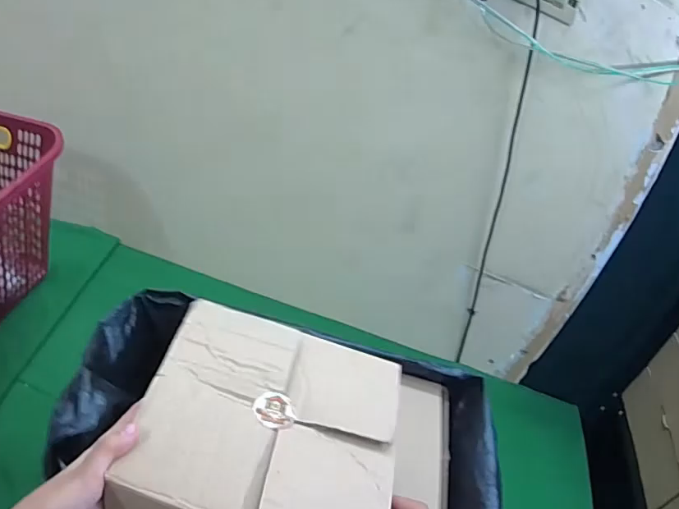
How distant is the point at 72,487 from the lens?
0.265m

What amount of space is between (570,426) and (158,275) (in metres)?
1.034

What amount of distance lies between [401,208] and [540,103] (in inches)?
12.86

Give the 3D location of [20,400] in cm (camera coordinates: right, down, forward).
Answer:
(-51.3, 24.5, 68.1)

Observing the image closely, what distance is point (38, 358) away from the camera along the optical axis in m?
0.761

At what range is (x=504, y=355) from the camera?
43.48 inches

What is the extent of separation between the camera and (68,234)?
3.357 ft

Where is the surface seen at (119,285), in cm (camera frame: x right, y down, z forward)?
(-45.3, 6.5, 97.3)

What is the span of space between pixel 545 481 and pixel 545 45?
85.6 centimetres

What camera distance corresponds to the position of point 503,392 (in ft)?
3.751

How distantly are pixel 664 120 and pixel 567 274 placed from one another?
0.371 meters

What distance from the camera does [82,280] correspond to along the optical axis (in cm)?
94.2

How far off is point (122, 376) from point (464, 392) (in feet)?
1.338

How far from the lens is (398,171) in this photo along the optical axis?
2.937 ft

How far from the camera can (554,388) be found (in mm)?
1145

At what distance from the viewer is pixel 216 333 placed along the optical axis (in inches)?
16.42

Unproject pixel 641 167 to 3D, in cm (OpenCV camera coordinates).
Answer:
(58.3, -16.3, 81.7)
